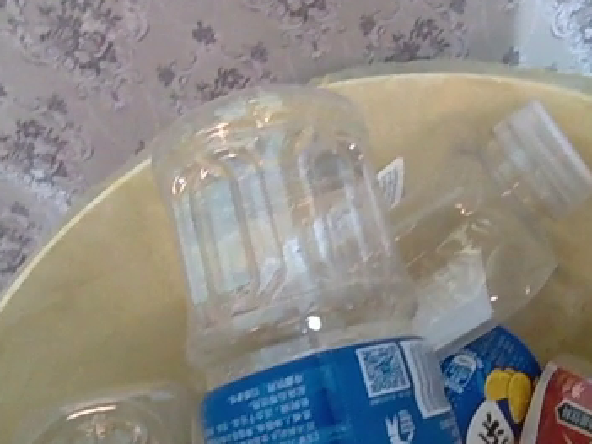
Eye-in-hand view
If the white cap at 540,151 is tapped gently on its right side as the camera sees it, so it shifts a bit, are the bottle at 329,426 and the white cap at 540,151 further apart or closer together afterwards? closer together
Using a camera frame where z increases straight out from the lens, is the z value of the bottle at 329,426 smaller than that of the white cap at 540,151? yes
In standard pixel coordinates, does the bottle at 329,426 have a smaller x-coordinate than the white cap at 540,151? yes
